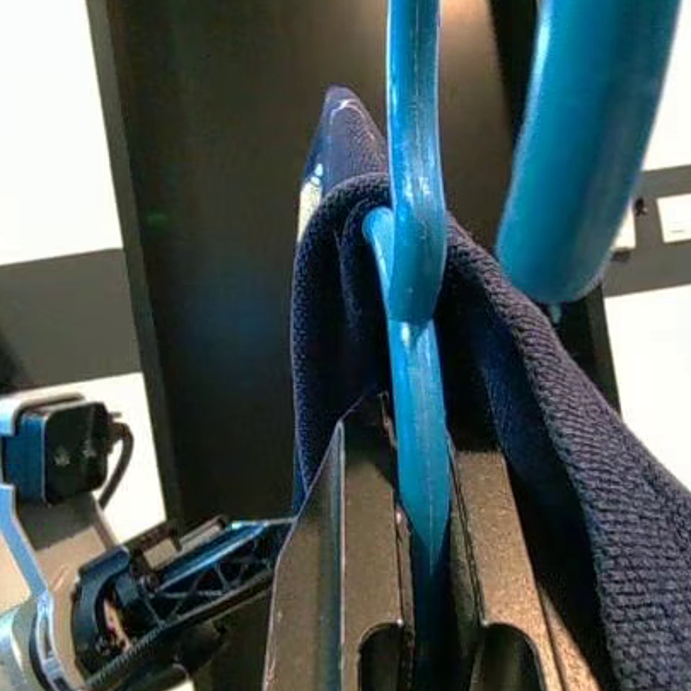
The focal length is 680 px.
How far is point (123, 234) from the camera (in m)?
1.15
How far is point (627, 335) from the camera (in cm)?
125.3
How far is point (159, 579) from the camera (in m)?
0.26
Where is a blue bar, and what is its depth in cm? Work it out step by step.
Location: (611, 2)
Edges: (530, 95), (654, 117)
Size in the image = √((654 − 530)² + (117 − 95)²) = 126 px
Actual size ≈ 1.1 cm
Distance = focal length × actual size ÷ size in the image = 680 × 1.1 ÷ 126 = 5.9 cm
